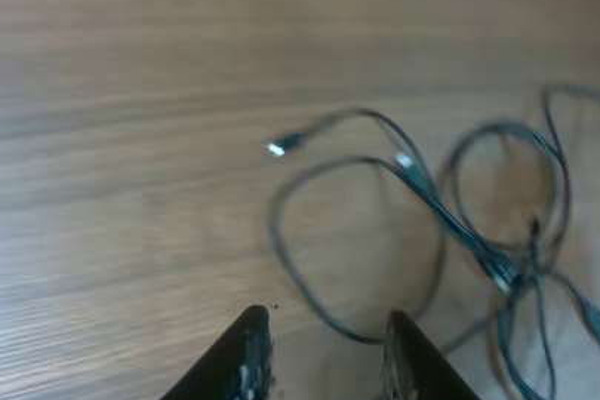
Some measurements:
The lateral move that lines the hand up with the small plug at (283, 144) is 3 centimeters left.
The remaining forward travel before the fingers are even with the small plug at (283, 144) is 24 centimeters.
